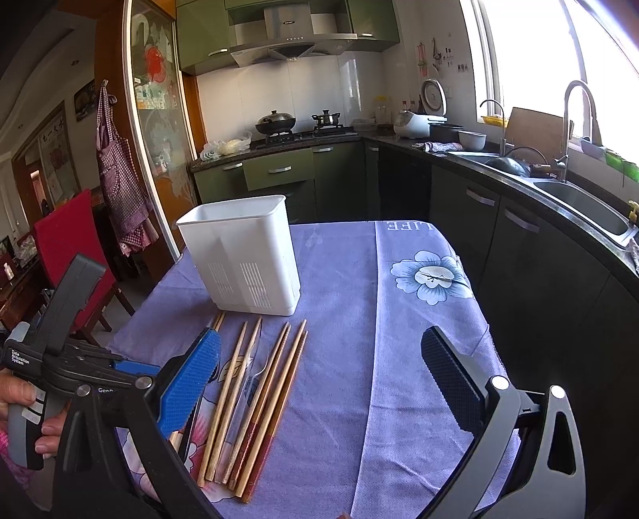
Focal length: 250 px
What's the straight distance from point (x=410, y=299) over to point (x=258, y=112)? In millimeters, please. Digits only. 2140
I want to know how far point (x=336, y=299) is from the camera. In millimeters, please. Digits only. 357
Checking: how far is point (x=258, y=112) from my camera right now? In millimeters, please. Digits only. 1832
Which has the larger depth value, point (x=461, y=143) or point (x=264, y=229)? point (x=461, y=143)
At what distance from the camera does point (x=410, y=299) appear? In millimeters, please. Digits only. 335
what depth is point (x=225, y=64) at
In millimeters, please. Digits only. 1466
dist point (x=461, y=143) to point (x=336, y=299)? In millimeters, please. Digits only. 1080
